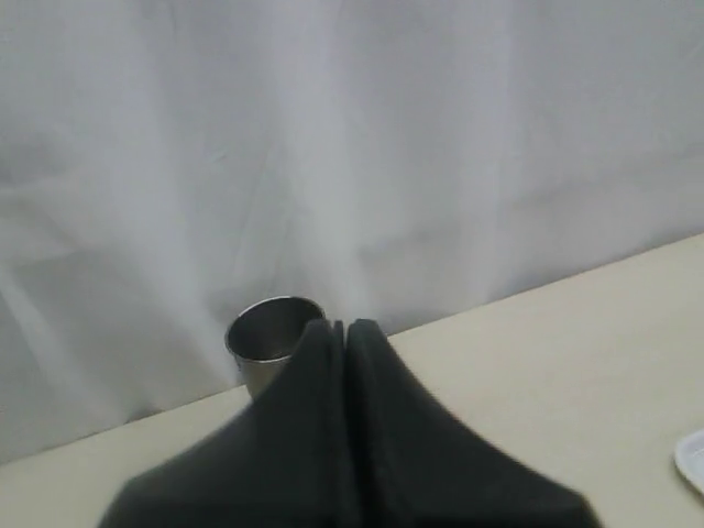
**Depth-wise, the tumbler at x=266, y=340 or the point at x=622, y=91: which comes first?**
The tumbler at x=266, y=340.

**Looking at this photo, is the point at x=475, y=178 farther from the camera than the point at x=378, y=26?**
Yes.

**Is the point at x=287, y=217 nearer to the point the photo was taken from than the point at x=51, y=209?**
No.

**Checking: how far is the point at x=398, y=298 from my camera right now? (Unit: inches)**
25.8 in.

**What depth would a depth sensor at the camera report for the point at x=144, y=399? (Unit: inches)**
23.3 in.

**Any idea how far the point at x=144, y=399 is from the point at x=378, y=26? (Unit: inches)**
17.9 in.

